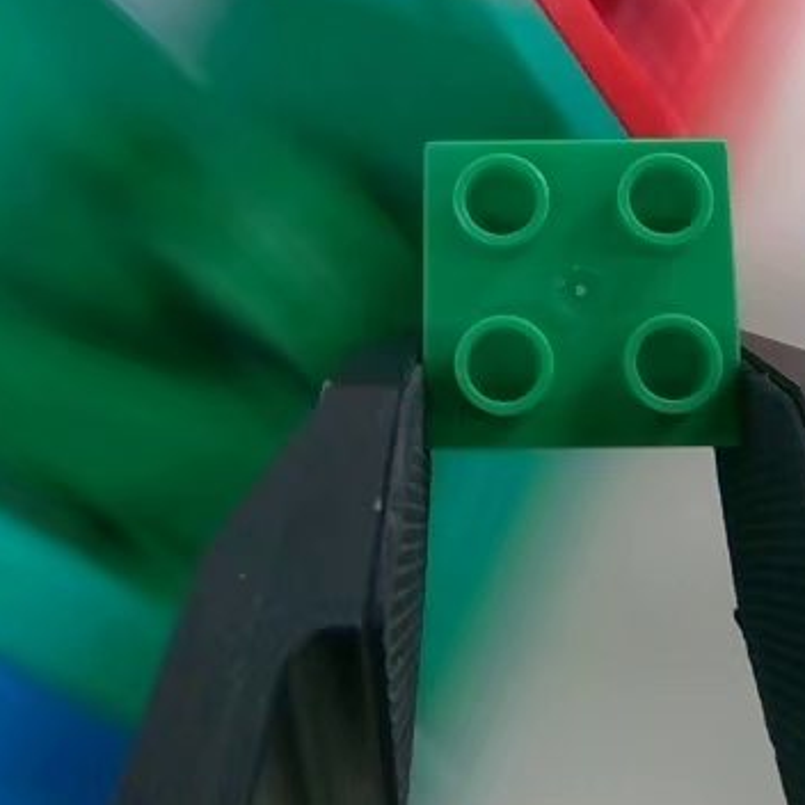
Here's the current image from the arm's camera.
Q: gripper aperture needed for the green block located at (582,266) (millimetres)? Leave out the unit.
A: 30
Q: Tell me the distance from the camera to the green block located at (582,266). (in millimetres) Leave out the unit.
A: 88
